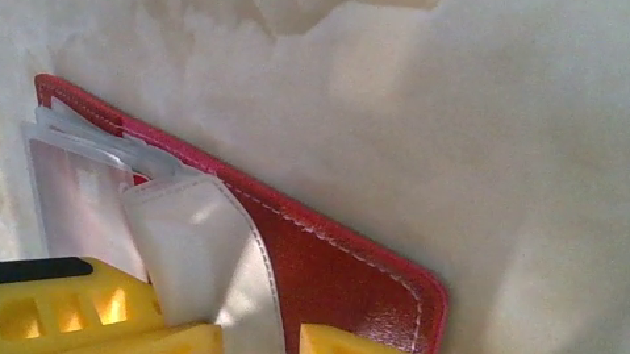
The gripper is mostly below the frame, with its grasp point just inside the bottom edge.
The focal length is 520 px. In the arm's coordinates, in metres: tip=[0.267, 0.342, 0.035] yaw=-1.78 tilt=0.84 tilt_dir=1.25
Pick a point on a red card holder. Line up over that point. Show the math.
Red card holder: at (336, 279)
Going straight down, the gripper lands at: (331, 304)
Error right in the image ≈ 0.001 m
Error up in the image ≈ 0.006 m
Image right, in the arm's axes = (cos(yaw), sin(yaw)) = (cos(-1.78), sin(-1.78)) = (-0.208, -0.978)
Image up, in the arm's axes = (-sin(yaw), cos(yaw)) = (0.978, -0.208)
Move = error right * image right + error up * image up = 0.001 * (-0.208, -0.978) + 0.006 * (0.978, -0.208) = (0.006, -0.002) m
Goal = tip + move = (0.267, 0.342) + (0.006, -0.002) = (0.273, 0.340) m
Length of the move = sqrt(0.006^2 + (-0.002)^2) = 0.006 m
Already lined up (within 0.02 m)? 0.006 < 0.02, so yes
